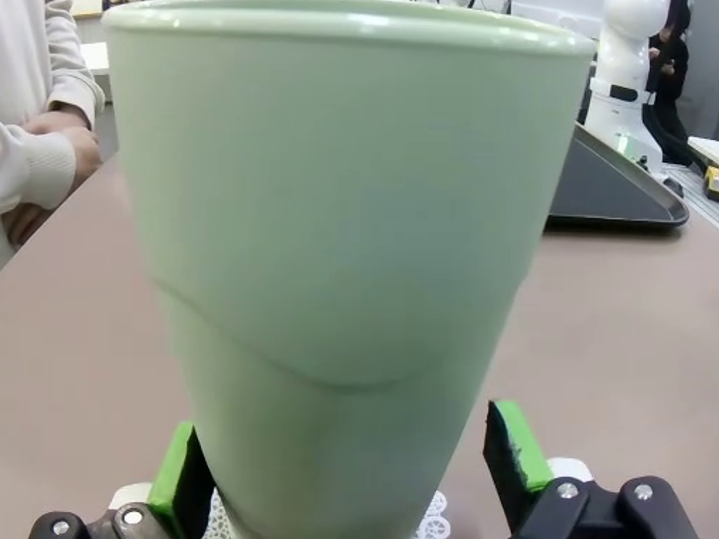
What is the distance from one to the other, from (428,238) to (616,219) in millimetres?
407

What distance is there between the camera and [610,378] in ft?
0.83

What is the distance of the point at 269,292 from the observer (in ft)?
0.23

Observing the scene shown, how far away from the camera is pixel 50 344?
0.768 feet

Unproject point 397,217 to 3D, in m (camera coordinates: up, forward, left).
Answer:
(0.007, 0.066, -0.005)

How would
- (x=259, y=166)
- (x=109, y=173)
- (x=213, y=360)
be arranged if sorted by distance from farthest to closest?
(x=109, y=173) > (x=213, y=360) > (x=259, y=166)

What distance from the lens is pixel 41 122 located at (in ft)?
1.48

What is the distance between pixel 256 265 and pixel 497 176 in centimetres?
3.5

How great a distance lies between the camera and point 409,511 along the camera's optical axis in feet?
0.38

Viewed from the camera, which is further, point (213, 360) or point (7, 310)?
point (7, 310)

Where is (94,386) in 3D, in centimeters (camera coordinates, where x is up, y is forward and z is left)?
(-5.6, 21.4, 12.4)

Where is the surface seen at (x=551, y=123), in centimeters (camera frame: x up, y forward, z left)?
(2.1, 6.8, -2.8)

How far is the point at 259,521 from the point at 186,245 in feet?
0.25

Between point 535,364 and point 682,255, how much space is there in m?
0.24

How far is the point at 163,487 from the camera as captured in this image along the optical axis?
10.5 centimetres

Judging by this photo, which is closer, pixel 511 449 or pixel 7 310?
pixel 511 449

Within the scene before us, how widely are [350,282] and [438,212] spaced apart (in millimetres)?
15

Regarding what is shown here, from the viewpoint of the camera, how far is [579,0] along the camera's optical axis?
195.3 cm

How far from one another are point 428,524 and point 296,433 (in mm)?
114

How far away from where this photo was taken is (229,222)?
2.65 inches

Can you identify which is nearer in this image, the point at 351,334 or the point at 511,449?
the point at 351,334

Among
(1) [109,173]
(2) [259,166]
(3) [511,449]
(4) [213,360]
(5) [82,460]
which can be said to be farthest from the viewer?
(1) [109,173]

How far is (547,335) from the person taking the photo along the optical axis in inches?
11.15
